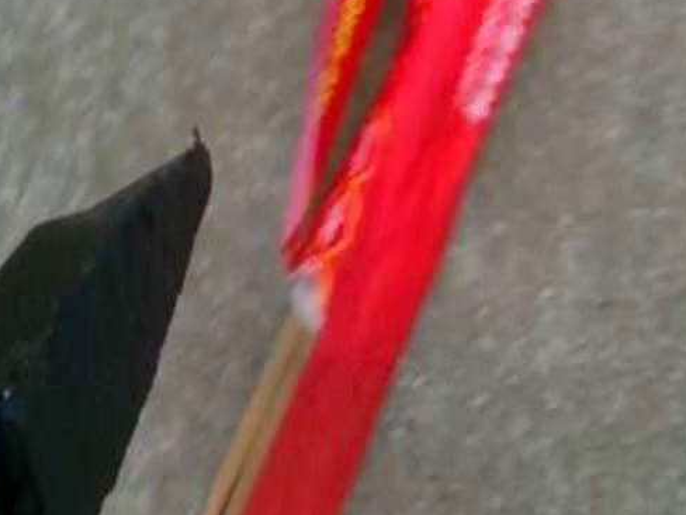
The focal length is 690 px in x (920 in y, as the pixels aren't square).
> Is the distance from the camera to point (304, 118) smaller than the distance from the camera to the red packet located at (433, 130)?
No
